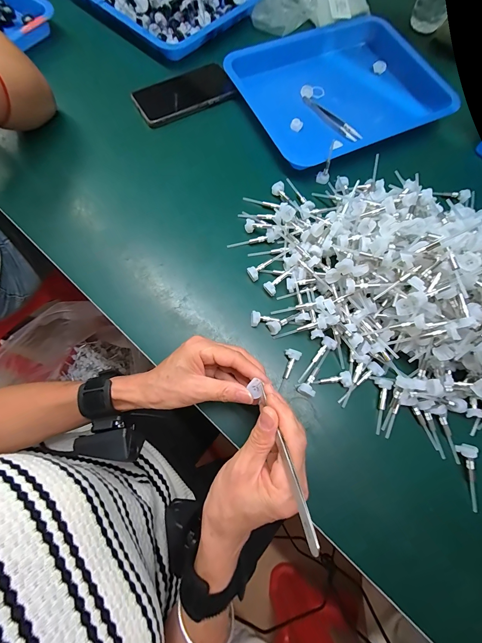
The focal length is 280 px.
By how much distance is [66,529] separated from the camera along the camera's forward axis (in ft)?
0.683

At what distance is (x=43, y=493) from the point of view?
0.215 meters

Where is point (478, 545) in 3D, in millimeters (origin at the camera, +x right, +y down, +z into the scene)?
(251, 238, 293)

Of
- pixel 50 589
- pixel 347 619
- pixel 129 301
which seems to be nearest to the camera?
pixel 50 589

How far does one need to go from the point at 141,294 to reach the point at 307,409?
25.3 cm

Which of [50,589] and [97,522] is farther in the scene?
[97,522]

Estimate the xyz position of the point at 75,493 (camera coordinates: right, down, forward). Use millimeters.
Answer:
(-139, 144, 231)

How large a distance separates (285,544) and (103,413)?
0.940m

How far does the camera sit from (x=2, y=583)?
0.166 m

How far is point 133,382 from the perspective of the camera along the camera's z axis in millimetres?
283

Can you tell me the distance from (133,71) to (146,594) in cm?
67.9

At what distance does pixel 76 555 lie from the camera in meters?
0.202

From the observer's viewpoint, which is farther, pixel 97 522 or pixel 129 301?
pixel 129 301

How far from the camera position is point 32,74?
14.68 inches

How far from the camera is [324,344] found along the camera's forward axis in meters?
0.342

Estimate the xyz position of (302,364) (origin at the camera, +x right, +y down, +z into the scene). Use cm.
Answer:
(7.6, 5.3, 34.1)

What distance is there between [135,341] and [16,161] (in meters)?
0.347

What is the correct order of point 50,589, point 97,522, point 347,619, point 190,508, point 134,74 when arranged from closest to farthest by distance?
1. point 50,589
2. point 97,522
3. point 190,508
4. point 134,74
5. point 347,619

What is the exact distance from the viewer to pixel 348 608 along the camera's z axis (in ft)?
2.234

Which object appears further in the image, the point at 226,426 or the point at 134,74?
the point at 134,74

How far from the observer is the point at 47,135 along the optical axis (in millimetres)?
430

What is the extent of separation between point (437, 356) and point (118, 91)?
0.605 m

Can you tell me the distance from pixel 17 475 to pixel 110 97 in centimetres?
53.6
